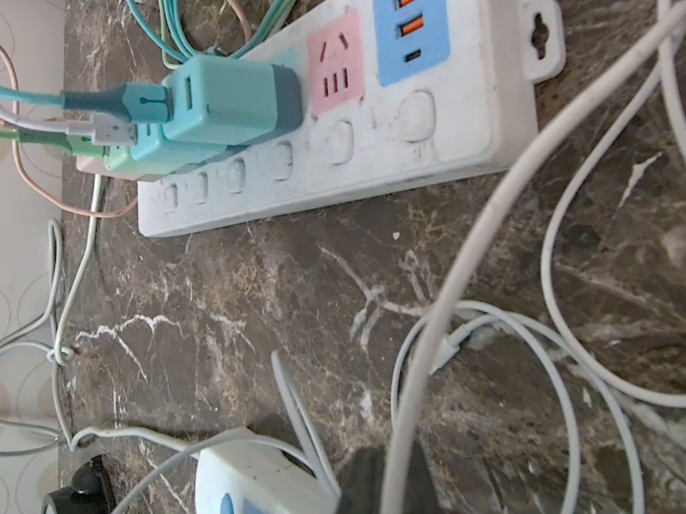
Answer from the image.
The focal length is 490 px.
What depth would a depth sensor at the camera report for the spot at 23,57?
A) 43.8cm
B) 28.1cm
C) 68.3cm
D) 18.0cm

C

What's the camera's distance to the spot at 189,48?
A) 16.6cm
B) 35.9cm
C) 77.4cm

B

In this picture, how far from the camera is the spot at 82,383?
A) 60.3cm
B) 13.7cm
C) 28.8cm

A

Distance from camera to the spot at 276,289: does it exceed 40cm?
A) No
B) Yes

A

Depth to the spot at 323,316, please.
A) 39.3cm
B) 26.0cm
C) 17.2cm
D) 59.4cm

B

